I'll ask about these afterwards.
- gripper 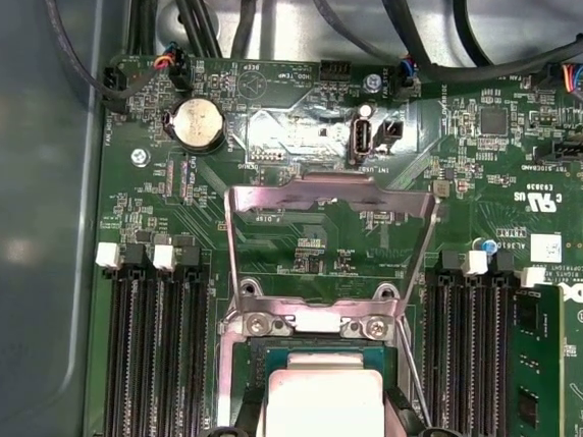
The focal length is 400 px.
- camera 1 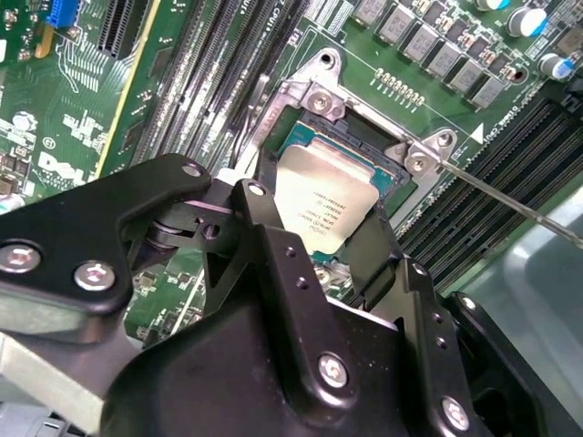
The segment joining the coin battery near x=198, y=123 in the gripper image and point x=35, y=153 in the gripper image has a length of 5.8 centimetres.
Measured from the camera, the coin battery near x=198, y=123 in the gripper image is 16.3 centimetres away.
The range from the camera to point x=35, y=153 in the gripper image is 13.0 centimetres.
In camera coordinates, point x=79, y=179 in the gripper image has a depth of 15.7 centimetres.
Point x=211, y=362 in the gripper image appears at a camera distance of 15.7 centimetres.
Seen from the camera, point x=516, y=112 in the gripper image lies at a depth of 16.9 centimetres.
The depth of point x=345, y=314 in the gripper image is 15.5 centimetres.
